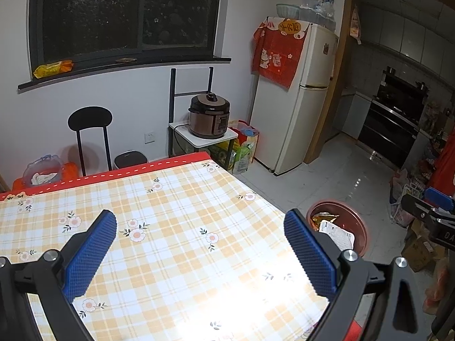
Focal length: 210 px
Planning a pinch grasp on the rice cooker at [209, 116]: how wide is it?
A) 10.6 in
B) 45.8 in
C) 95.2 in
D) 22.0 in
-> A) 10.6 in
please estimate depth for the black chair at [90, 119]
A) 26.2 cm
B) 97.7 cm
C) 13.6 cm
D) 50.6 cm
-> B) 97.7 cm
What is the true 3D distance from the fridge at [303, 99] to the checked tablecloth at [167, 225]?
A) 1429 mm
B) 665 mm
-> A) 1429 mm
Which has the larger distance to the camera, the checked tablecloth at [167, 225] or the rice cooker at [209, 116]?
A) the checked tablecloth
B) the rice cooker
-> B) the rice cooker
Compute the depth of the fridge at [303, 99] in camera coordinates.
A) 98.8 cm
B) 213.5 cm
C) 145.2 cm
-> C) 145.2 cm
